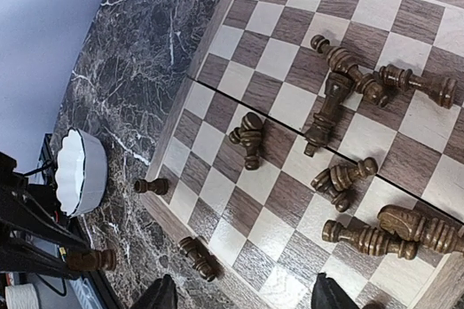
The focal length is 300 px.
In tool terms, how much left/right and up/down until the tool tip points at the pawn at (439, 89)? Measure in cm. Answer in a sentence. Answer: Move the gripper 10.6 centimetres to the right and 5.1 centimetres up.
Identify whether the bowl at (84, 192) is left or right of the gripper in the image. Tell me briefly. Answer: For the bowl, it's left.
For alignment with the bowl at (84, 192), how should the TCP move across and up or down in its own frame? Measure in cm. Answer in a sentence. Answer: The gripper should go 21.9 centimetres to the left and 14.2 centimetres down.
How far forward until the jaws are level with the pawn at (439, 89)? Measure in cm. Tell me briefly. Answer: Looks like 7.6 centimetres.
